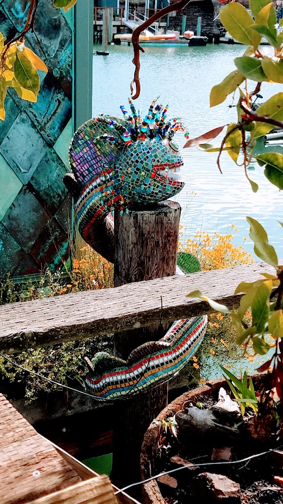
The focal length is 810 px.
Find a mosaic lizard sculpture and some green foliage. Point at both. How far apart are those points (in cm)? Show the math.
Mosaic lizard sculpture: pixel (121, 184), depth ≈ 273.9 cm
Green foliage: pixel (242, 391), depth ≈ 254.3 cm
Offset in the image plane ≈ 76.5 cm
Depth offset = 273.9 − 254.3 = 19.6 cm
Distance = √(offset in the image plane² + depth offset²) = √(76.5² + 19.6²) = 79.0 cm
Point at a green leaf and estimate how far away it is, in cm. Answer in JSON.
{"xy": [261, 243], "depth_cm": 129.5}
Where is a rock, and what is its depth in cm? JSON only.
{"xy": [208, 427], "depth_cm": 254.8}
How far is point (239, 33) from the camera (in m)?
1.279
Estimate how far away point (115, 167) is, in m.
2.758
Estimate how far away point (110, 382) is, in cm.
274.6
